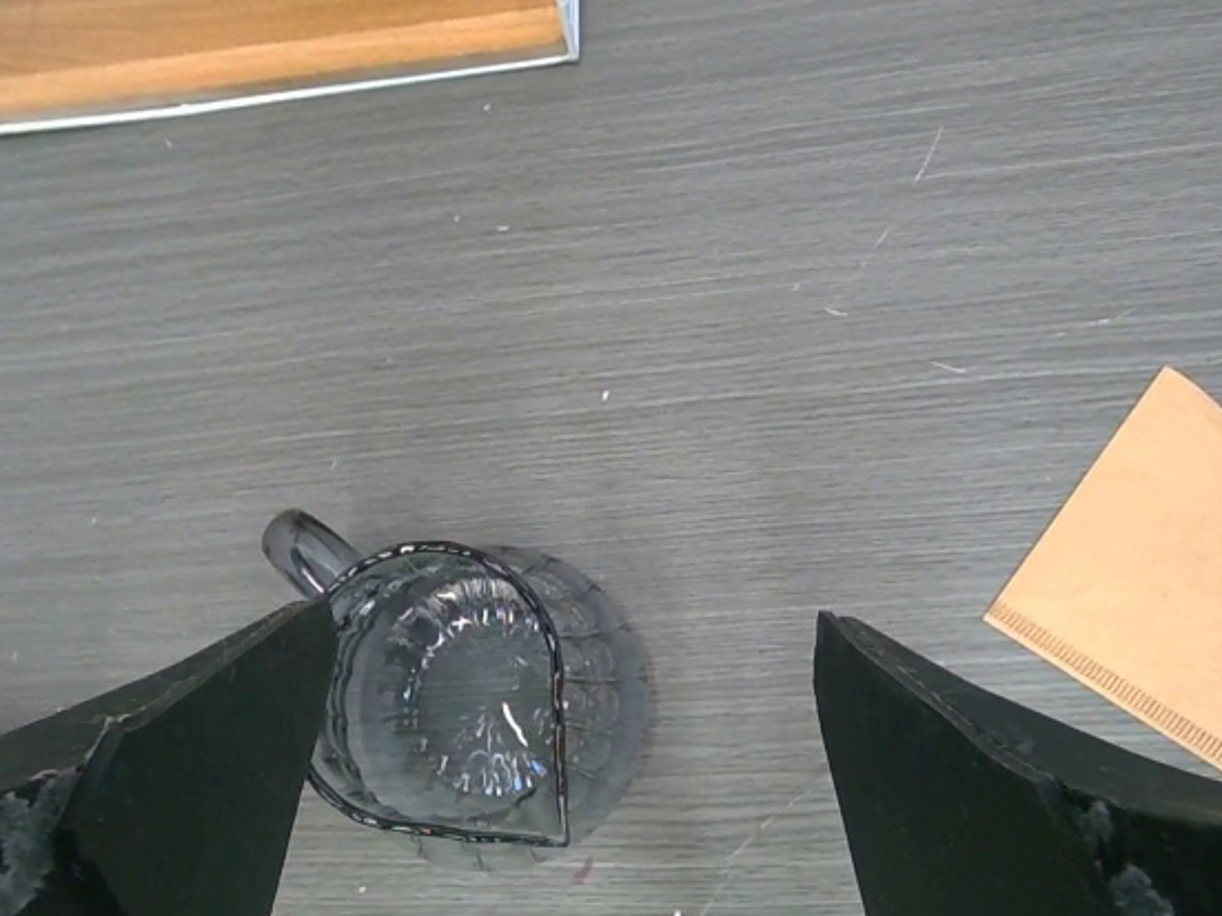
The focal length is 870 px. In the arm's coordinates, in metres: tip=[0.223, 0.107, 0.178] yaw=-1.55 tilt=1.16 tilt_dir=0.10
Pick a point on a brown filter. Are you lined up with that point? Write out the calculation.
Brown filter: pixel (1149, 593)
Spot straight below the gripper: (653, 709)
Error right in the image ~ 0.170 m
Error up in the image ~ 0.039 m
Image right, in the arm's axes = (cos(yaw), sin(yaw)) = (cos(-1.55), sin(-1.55)) = (0.021, -1.000)
Image up, in the arm's axes = (-sin(yaw), cos(yaw)) = (1.000, 0.021)
Move = error right * image right + error up * image up = 0.170 * (0.021, -1.000) + 0.039 * (1.000, 0.021) = (0.043, -0.169) m
New position = tip + move = (0.223, 0.107) + (0.043, -0.169) = (0.266, -0.062) m
Distance to move = sqrt(0.043**2 + (-0.169)**2) = 0.174 m
Lined up (within 0.02 m)? 0.174 >= 0.02, so no
